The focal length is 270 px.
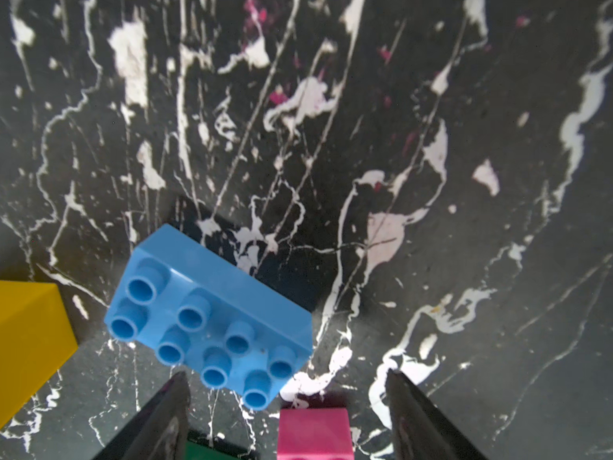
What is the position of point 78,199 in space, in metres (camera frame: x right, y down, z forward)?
(-0.080, -0.010, 0.088)

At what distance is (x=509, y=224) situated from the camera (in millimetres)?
93

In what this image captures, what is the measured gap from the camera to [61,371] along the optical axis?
116mm

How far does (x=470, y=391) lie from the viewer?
120 mm

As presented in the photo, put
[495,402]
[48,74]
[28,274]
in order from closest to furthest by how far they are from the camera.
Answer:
1. [48,74]
2. [28,274]
3. [495,402]

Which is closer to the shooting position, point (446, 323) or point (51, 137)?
point (51, 137)

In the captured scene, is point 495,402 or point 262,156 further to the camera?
point 495,402

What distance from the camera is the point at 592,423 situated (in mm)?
126

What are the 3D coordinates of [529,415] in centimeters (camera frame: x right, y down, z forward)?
(10.1, 7.8, 12.5)

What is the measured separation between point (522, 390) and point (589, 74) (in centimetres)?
11.3

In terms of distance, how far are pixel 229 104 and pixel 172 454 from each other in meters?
0.102

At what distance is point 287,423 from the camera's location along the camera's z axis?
11.8 cm

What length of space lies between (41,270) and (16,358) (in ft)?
0.098

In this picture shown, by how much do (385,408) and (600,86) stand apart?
131 mm

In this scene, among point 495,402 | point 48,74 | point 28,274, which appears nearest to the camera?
point 48,74

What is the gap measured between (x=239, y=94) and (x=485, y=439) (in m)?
0.177

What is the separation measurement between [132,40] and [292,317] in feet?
0.304

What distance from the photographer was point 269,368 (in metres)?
0.083

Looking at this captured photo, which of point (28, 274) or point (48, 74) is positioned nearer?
point (48, 74)

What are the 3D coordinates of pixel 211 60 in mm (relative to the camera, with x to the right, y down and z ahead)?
(-27, -45, 74)

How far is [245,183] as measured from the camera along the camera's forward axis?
0.284 feet

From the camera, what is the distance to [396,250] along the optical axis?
0.096 meters

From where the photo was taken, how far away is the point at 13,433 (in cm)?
13.2
